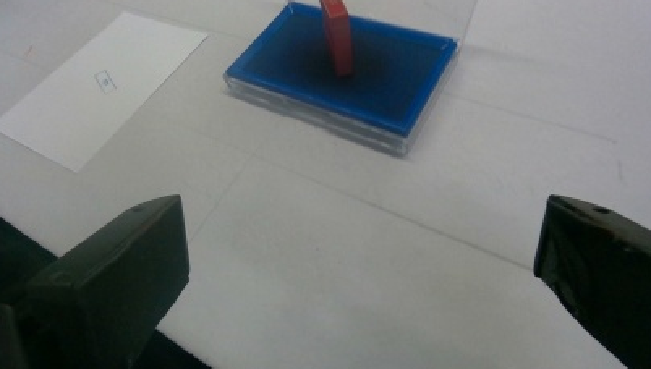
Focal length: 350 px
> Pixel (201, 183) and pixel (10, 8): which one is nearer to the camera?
pixel (201, 183)
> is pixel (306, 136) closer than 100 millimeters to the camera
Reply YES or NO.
NO
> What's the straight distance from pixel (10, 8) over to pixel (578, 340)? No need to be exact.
536 millimeters
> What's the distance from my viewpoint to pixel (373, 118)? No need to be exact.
203 millimeters
